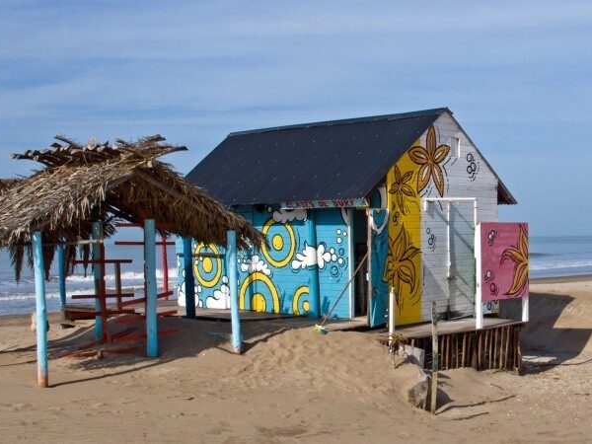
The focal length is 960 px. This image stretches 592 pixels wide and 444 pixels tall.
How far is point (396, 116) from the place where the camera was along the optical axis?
17.3 metres

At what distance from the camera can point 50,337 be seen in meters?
16.2

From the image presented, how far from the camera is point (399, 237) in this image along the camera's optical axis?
15.7 metres

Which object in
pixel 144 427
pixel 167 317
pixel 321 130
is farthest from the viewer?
pixel 321 130

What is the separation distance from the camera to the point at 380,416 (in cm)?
1173

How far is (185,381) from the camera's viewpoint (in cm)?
1220

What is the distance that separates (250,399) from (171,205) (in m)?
2.95

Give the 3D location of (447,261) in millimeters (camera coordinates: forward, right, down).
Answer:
(16718, 2669, 706)

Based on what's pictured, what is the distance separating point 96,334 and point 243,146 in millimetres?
6019

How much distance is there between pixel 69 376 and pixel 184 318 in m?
3.84

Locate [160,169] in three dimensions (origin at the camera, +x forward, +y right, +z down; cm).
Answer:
(1273, -176, -69)

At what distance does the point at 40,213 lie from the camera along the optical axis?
11.6m

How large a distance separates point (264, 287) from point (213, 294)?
1.36 metres

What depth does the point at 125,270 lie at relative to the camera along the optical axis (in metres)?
56.4

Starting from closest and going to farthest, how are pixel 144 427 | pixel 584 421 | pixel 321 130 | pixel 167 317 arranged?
1. pixel 144 427
2. pixel 584 421
3. pixel 167 317
4. pixel 321 130

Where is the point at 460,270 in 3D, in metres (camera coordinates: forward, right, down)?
(17.05, 2.96, 0.88)

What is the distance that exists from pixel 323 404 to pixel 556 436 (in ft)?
9.51

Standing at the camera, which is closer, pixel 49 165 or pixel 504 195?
pixel 49 165

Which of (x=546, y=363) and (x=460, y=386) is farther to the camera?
(x=546, y=363)

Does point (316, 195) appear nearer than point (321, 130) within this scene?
Yes

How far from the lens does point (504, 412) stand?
1297 cm

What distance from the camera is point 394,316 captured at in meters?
15.1

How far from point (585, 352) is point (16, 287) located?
87.0 ft
